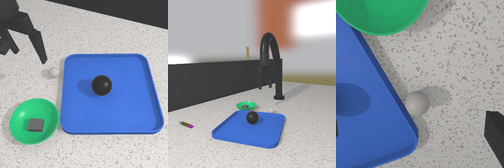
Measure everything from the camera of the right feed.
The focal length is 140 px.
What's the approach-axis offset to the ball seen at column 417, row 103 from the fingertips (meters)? 0.11 m
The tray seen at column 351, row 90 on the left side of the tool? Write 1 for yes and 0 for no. 1
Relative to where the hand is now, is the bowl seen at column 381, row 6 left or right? left
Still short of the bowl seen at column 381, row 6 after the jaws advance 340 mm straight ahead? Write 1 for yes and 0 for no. 0
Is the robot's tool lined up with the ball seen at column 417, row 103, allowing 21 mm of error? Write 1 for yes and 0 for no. 0
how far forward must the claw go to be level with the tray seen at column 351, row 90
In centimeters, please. 16 cm
